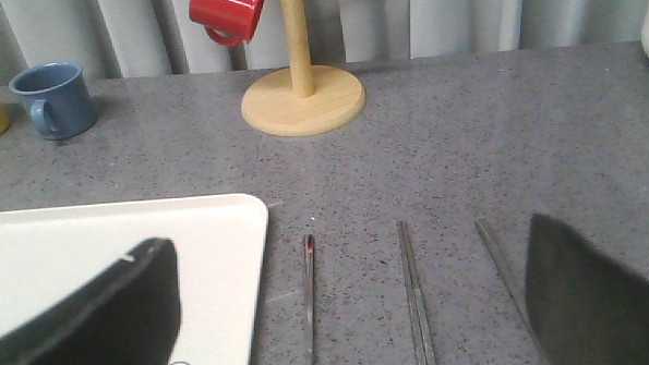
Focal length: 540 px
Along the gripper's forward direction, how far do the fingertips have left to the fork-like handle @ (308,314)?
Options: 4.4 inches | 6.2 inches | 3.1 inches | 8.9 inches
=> 8.9 inches
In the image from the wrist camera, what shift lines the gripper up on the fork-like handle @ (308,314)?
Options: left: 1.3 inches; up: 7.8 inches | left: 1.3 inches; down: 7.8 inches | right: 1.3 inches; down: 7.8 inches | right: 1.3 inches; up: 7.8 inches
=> left: 1.3 inches; down: 7.8 inches
